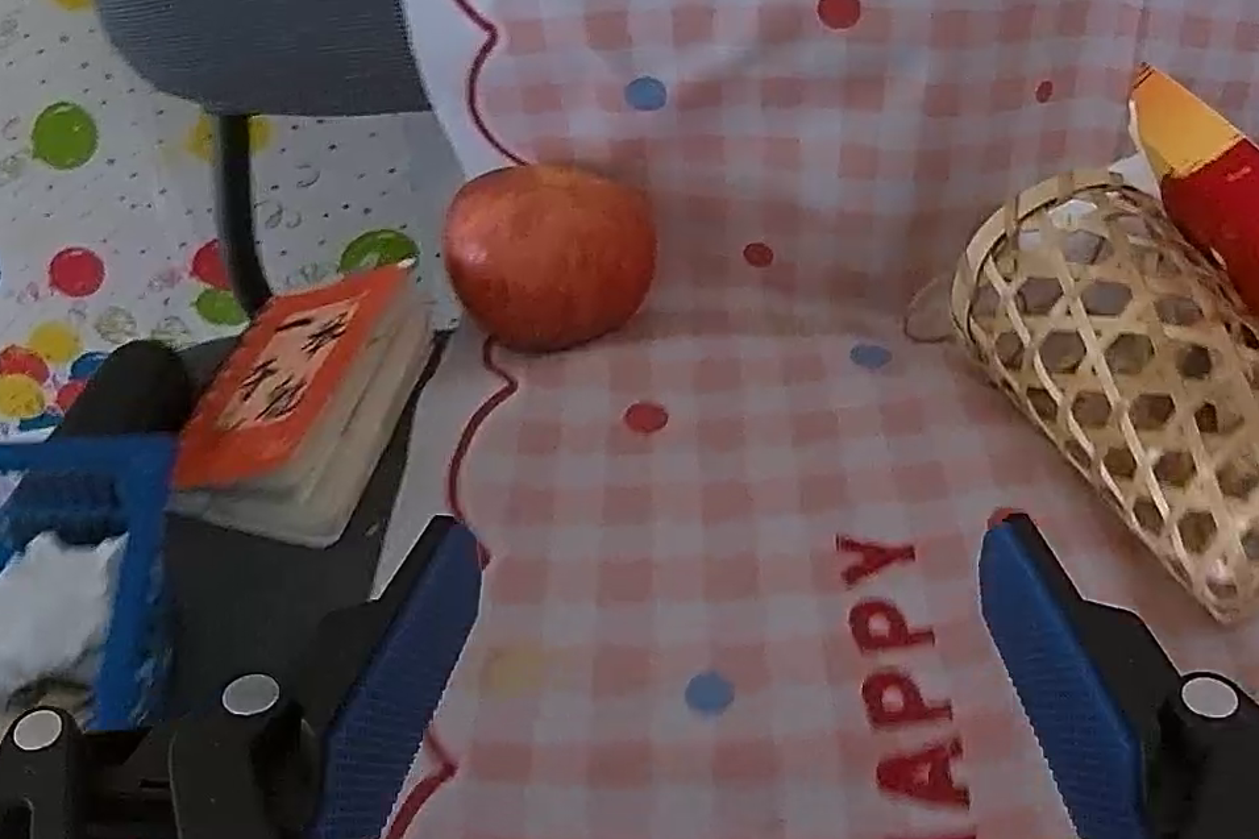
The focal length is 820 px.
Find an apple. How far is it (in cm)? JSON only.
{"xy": [551, 257], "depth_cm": 28.2}
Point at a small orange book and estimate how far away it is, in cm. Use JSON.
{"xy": [311, 399], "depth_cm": 23.4}
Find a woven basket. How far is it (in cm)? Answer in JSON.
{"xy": [1160, 393], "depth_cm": 19.2}
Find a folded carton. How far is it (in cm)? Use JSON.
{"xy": [1220, 202], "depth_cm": 18.4}
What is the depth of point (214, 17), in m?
0.254
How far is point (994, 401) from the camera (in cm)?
26.9
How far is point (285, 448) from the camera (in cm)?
21.8
